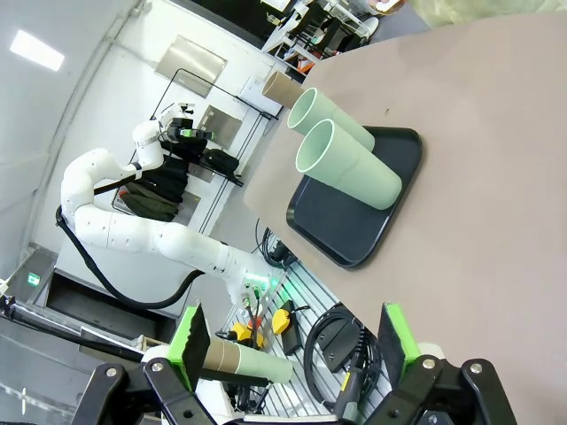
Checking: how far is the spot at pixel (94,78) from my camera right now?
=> 3.36 meters.
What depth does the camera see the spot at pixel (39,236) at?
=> 3.58 meters.
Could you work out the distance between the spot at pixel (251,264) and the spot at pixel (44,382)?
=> 3.37 meters.
